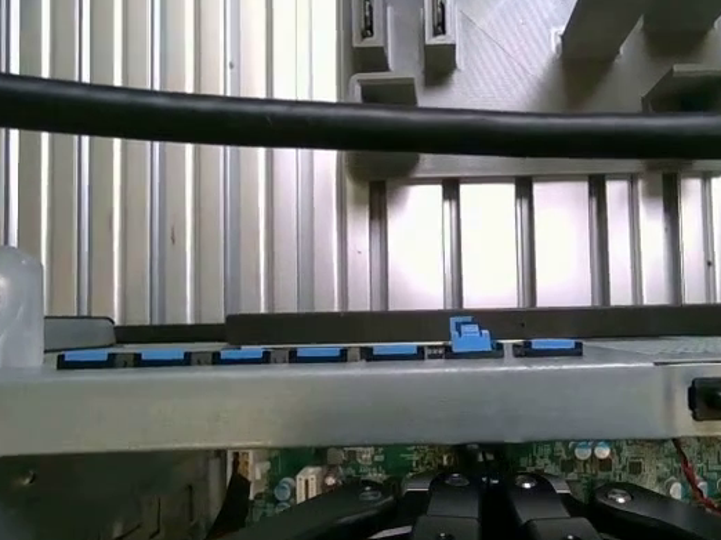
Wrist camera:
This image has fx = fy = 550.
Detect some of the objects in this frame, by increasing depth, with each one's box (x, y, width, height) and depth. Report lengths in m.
1. blue plastic clip: [220, 348, 45, 15], 0.138 m
2. blue plastic clip: [297, 347, 46, 12], 0.140 m
3. blue plastic clip: [140, 348, 45, 15], 0.140 m
4. blue plastic clip: [62, 349, 47, 14], 0.141 m
5. blue plastic clip: [530, 338, 46, 13], 0.144 m
6. blue plastic clip: [450, 316, 43, 38], 0.151 m

